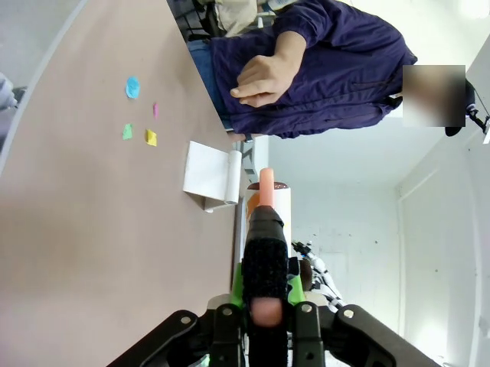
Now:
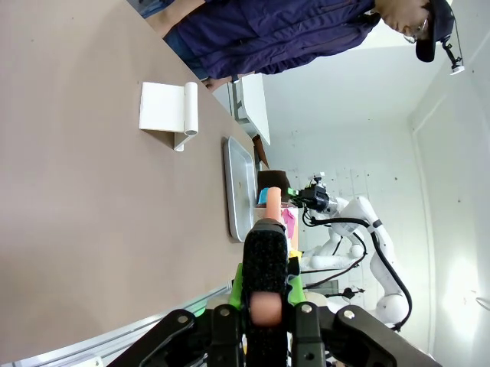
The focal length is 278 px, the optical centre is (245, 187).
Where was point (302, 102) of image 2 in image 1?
[298, 156]
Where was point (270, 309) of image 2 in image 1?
moved
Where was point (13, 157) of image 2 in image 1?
[74, 222]
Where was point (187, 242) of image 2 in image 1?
[203, 302]
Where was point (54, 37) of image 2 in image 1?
[124, 81]
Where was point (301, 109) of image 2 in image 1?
[295, 163]
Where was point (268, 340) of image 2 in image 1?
on the gripper
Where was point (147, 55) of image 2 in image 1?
[196, 110]
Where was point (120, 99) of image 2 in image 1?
[171, 159]
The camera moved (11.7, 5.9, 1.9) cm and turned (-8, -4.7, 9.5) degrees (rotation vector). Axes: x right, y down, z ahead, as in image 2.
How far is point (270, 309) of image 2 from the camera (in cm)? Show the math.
Same point in image 1: it moved, so can't triangulate
Estimated depth: about 10.3 cm
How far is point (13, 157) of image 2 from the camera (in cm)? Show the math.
Same point in image 1: (74, 222)
Lens distortion: too large to triangulate
Estimated depth: about 22.8 cm
